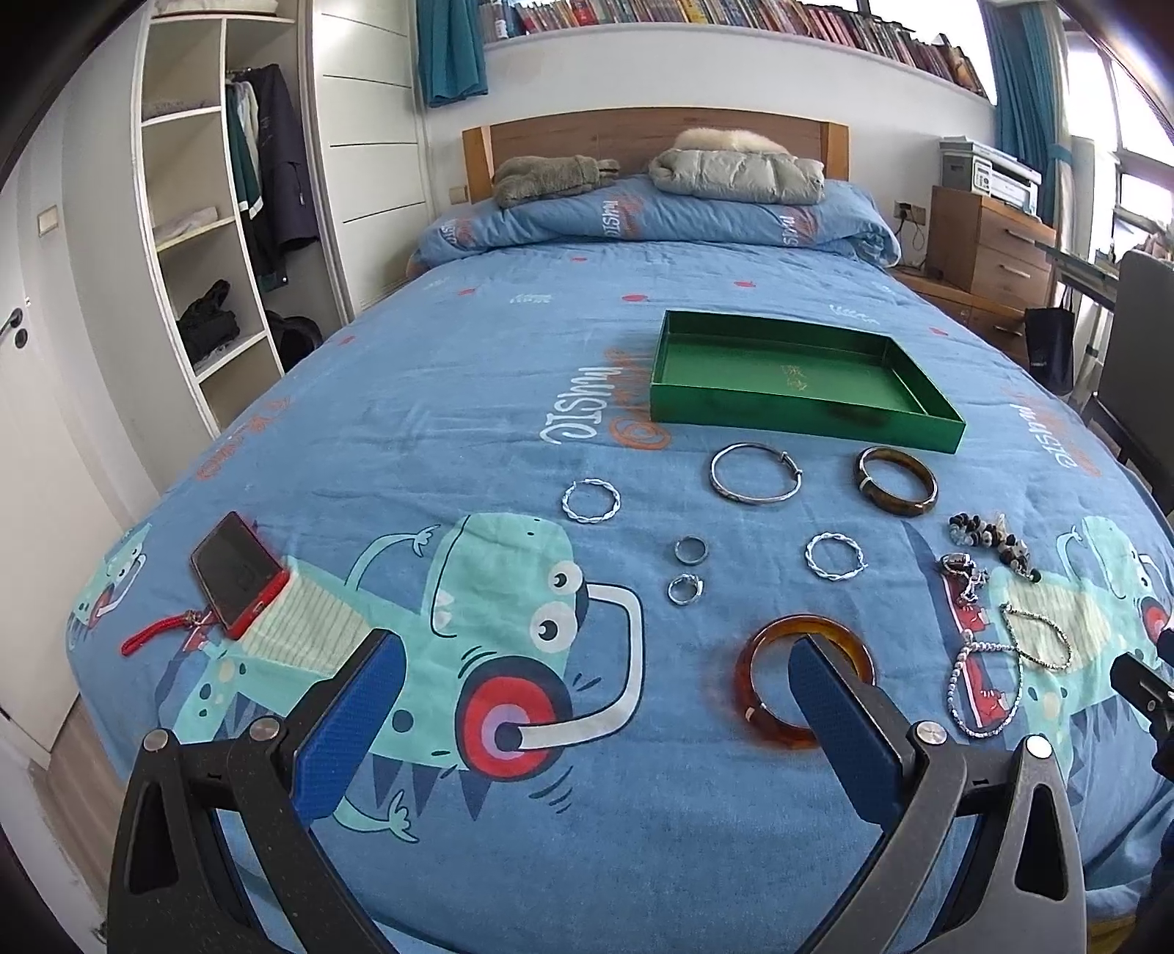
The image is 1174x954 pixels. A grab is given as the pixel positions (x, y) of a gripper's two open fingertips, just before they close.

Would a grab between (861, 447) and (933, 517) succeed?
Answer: Yes

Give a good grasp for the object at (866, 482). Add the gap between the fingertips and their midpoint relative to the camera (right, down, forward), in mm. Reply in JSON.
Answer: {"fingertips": [[847, 458], [944, 505]], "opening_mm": 90, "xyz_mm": [233, -15, 296]}

